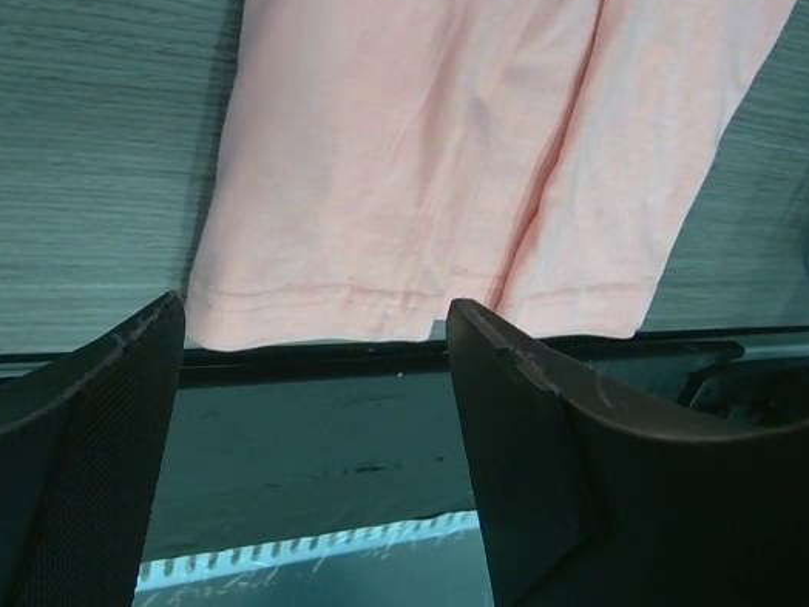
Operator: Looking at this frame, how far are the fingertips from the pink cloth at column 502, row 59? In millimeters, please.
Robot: About 135 mm.
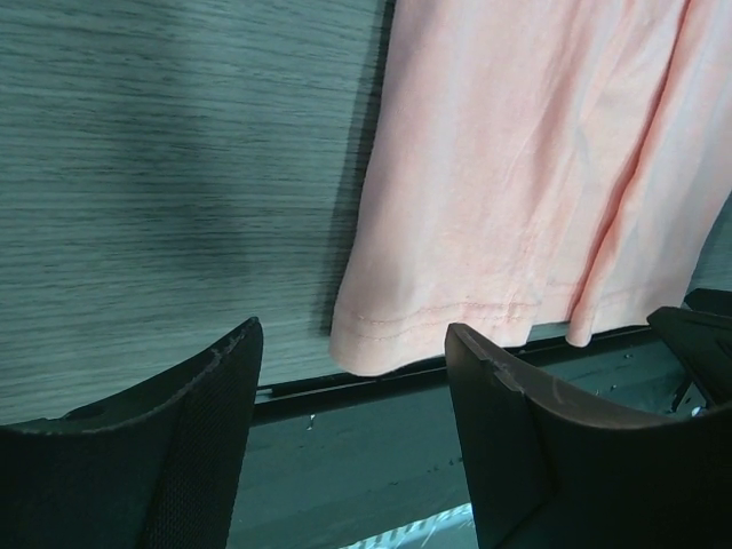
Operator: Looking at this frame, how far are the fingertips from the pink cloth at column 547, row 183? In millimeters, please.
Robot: About 108 mm.
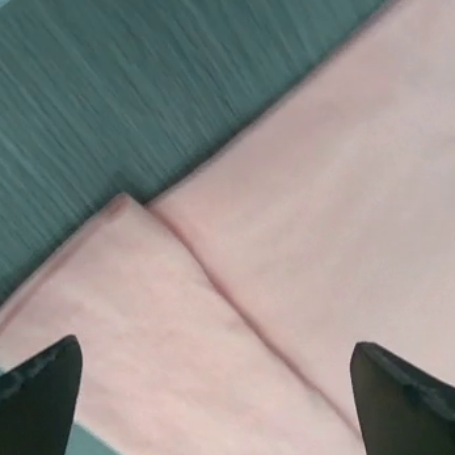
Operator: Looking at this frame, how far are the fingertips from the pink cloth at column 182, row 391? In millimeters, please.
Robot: About 136 mm.
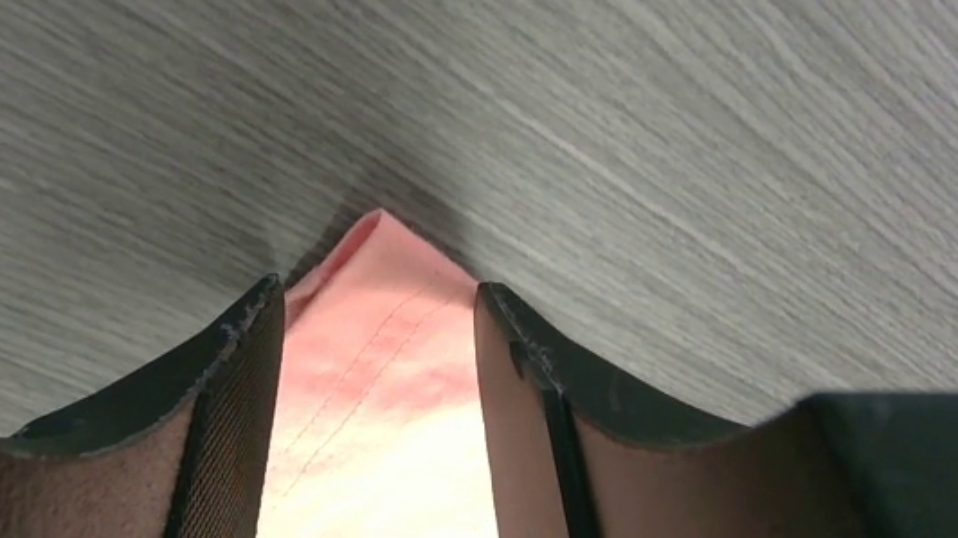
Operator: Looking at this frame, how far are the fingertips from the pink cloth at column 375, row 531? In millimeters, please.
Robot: About 80 mm.
